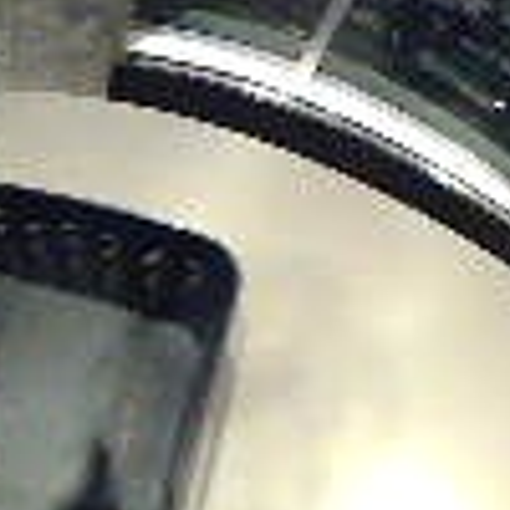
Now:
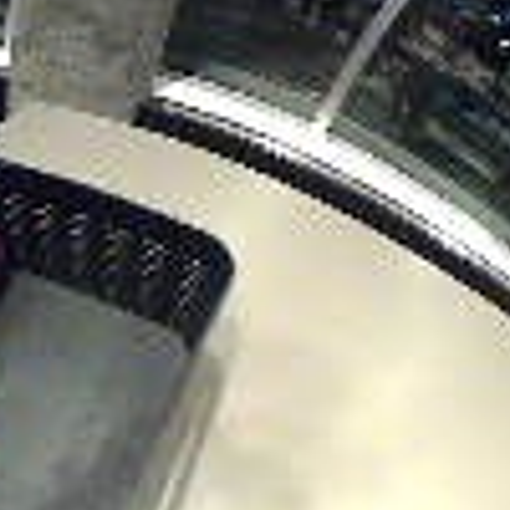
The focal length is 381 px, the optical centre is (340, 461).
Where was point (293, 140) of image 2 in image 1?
[281, 84]
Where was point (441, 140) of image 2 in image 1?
[437, 72]
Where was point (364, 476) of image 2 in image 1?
[374, 450]
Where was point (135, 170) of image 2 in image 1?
[118, 149]
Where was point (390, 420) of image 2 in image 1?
[396, 391]
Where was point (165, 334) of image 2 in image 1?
[174, 331]
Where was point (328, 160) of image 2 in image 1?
[320, 102]
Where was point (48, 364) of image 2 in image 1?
[61, 374]
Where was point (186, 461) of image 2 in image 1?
[206, 453]
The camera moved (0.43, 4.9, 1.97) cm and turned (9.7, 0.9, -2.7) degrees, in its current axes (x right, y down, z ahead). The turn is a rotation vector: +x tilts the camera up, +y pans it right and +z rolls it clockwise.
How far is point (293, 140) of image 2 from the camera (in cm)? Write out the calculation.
In image 1: (281, 84)
Lens distortion: too large to triangulate
Depth ≈ 127.1 cm
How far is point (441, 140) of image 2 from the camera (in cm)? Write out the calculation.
In image 1: (437, 72)
Lens distortion: too large to triangulate
Depth ≈ 144.0 cm
